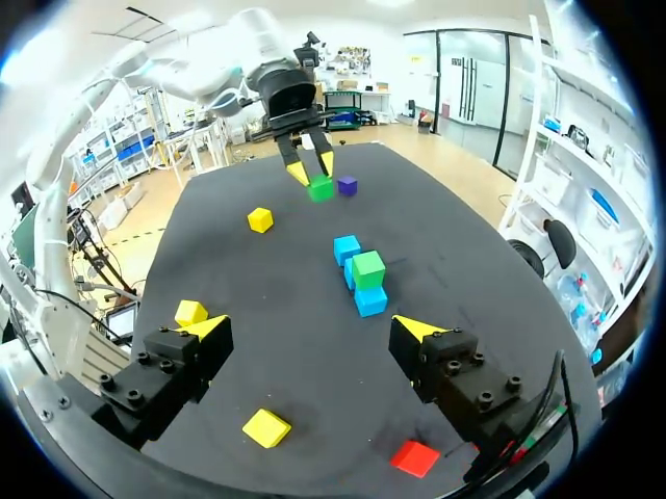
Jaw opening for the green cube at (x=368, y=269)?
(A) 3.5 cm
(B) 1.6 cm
A

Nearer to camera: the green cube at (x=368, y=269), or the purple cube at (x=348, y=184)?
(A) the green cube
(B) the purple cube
A

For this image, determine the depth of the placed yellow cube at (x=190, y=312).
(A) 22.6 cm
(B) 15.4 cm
A

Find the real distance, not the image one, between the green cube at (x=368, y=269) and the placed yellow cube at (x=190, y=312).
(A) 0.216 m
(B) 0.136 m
A

